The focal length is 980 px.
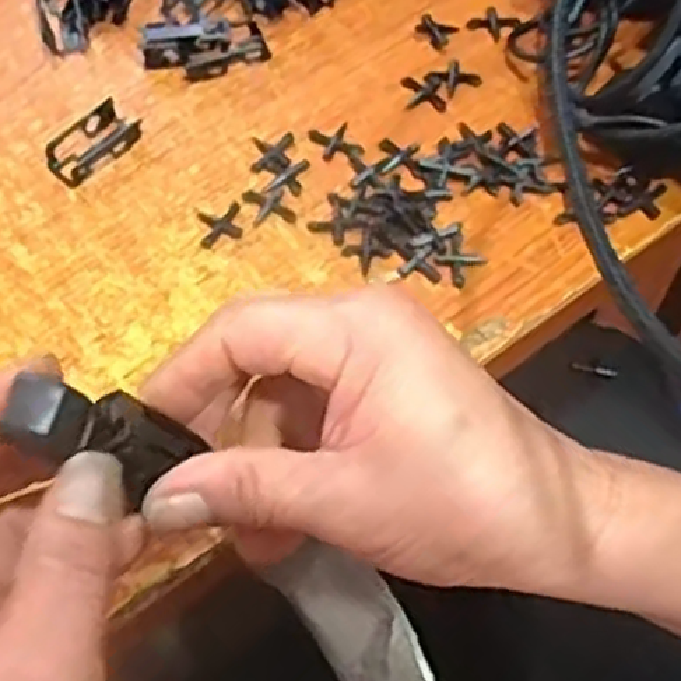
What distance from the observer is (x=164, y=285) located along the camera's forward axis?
386mm

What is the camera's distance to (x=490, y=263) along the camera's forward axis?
0.388 meters

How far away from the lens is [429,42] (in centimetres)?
44.7

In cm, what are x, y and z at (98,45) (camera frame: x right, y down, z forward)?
(-11.0, -13.5, 45.0)

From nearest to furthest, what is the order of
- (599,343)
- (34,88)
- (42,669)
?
1. (42,669)
2. (34,88)
3. (599,343)

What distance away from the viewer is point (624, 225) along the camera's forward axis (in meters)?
0.399

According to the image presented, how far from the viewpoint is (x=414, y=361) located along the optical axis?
0.258m

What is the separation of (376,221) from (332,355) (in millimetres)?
150

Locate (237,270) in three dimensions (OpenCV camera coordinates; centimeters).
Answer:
(-4.1, -2.8, 38.9)

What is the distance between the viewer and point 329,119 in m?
0.427

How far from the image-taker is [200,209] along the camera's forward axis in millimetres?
403

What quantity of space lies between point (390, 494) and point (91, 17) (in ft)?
0.975

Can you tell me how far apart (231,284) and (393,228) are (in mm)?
69

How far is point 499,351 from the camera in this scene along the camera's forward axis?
37.2cm

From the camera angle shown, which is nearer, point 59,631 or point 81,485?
point 59,631

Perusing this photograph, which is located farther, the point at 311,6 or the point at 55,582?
the point at 311,6

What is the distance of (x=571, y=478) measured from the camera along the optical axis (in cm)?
26.2

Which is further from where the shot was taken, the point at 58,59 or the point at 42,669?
the point at 58,59

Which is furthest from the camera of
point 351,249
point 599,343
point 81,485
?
point 599,343

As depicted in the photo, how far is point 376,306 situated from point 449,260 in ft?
0.423

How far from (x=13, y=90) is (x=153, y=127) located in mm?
70

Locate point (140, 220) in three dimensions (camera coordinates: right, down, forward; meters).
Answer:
(-0.081, -0.049, 0.401)

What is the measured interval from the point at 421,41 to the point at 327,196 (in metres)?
0.098
